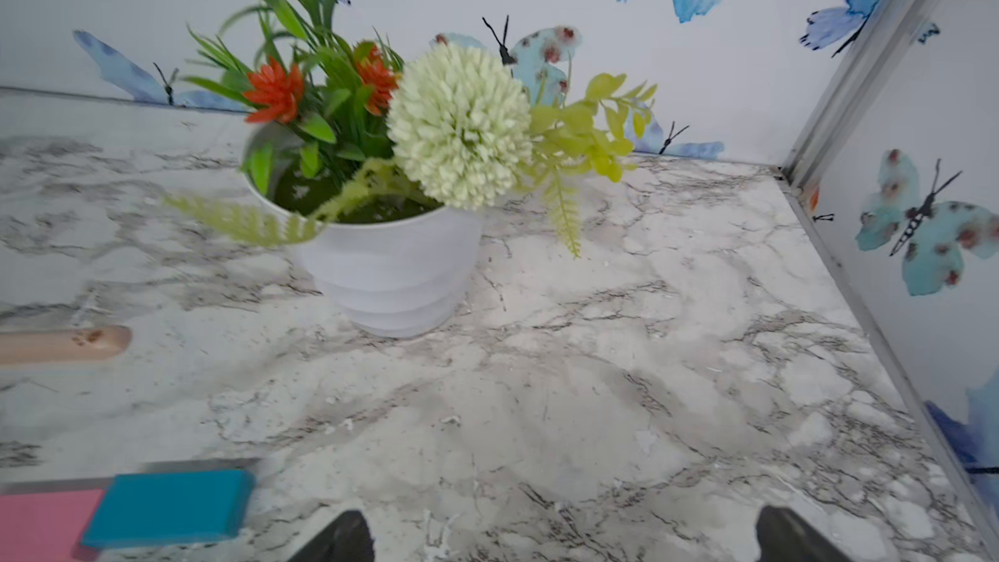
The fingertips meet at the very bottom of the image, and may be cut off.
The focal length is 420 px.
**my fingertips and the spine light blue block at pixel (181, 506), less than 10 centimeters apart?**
No

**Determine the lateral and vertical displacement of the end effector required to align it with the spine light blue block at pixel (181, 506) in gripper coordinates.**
18.5 centimeters to the left / 8.9 centimeters down

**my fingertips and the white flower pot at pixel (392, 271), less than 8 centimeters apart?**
No

